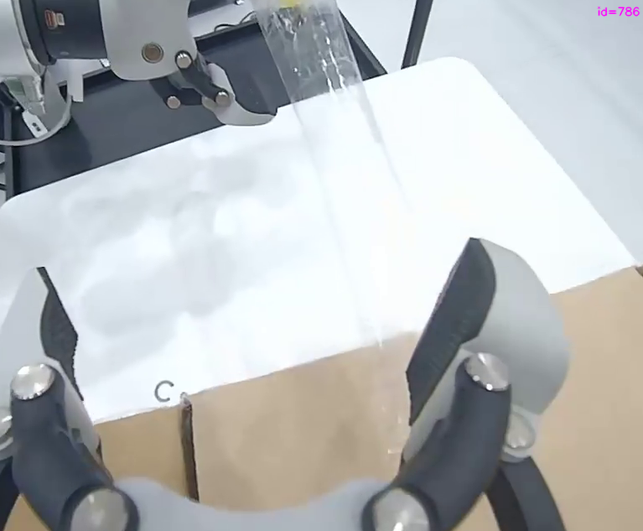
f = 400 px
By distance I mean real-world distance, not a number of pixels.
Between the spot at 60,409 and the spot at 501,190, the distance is seventeen inches.
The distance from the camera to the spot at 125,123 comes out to twenty-six inches.
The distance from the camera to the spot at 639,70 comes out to fifty-three inches.
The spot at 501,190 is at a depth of seventeen inches.
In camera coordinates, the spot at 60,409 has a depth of three inches.
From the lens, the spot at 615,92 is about fifty-one inches away.
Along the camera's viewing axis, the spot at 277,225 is sixteen inches out.
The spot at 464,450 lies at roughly three inches from the camera.
